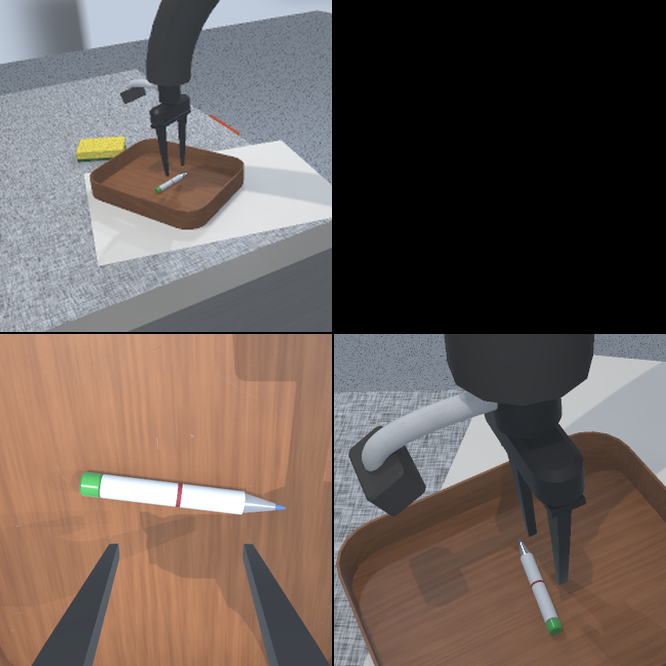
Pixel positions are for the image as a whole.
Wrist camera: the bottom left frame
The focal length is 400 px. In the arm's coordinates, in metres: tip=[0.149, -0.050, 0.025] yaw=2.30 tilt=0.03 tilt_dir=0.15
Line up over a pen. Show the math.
Pen: pixel (172, 494)
Going straight down, the gripper lands at: (182, 509)
Offset right in the picture ≈ -0.004 m
Offset up in the picture ≈ 0.013 m
Picture right, in the arm's axes = (cos(yaw), sin(yaw)) = (cos(2.30), sin(2.30)) = (-0.666, 0.746)
Picture up, in the arm's axes = (-sin(yaw), cos(yaw)) = (-0.746, -0.666)
Move = offset right * picture right + offset up * picture up = -0.004 * (-0.666, 0.746) + 0.013 * (-0.746, -0.666) = (-0.007, -0.012) m
Goal = tip + move = (0.149, -0.050) + (-0.007, -0.012) = (0.142, -0.062) m
Length of the move = sqrt((-0.007)^2 + (-0.012)^2) = 0.014 m
Lined up already (within 0.02 m)? 0.014 < 0.02, so yes
